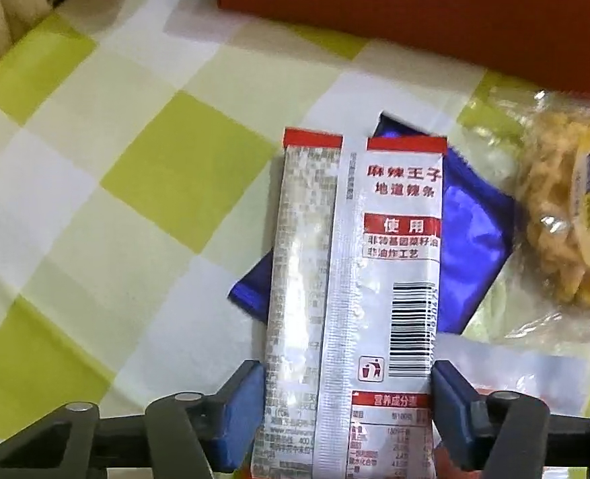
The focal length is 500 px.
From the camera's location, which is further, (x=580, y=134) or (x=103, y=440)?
(x=580, y=134)

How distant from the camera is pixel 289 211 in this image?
0.17 metres

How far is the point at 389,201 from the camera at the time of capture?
160 mm

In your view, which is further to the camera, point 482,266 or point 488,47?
point 488,47

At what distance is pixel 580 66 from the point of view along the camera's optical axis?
19.8 centimetres

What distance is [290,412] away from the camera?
14.5 centimetres

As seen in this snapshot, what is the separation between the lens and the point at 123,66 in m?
0.22

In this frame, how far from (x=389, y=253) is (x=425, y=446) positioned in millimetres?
60

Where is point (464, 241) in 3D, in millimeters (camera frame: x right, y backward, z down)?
(64, -183, 0)

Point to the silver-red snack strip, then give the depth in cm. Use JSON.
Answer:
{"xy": [352, 287], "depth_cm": 15.4}

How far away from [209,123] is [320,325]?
10.4 centimetres

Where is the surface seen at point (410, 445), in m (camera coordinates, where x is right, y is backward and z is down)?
(0.033, -0.135, 0.060)

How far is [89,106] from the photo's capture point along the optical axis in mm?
211

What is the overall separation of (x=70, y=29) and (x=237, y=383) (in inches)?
7.97

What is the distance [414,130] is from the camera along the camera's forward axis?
197 millimetres

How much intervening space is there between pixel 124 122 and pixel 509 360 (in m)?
0.19

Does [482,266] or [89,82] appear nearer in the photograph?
[482,266]

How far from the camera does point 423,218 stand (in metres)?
0.16
